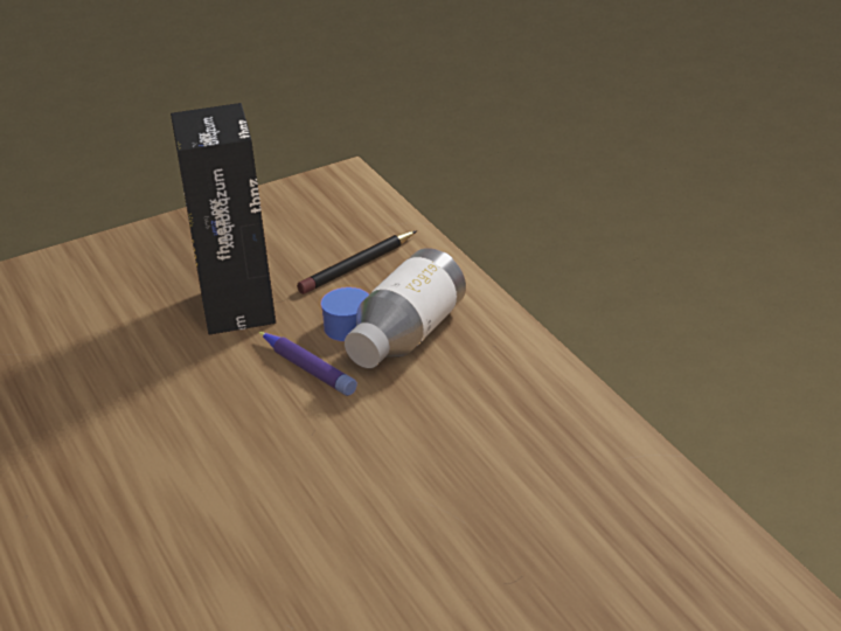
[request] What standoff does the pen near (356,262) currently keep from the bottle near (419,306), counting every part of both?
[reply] 2.4 inches.
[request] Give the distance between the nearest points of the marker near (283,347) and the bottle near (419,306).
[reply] 0.5 inches.
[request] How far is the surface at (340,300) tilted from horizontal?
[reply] 0 degrees.
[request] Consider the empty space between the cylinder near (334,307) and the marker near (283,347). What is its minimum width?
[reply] 1.2 inches.
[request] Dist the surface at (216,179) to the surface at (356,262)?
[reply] 6.7 inches.
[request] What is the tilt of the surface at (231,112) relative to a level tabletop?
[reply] 0 degrees.
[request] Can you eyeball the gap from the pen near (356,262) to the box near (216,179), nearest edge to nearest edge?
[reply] 0.9 inches.
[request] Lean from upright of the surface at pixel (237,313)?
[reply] 0 degrees.
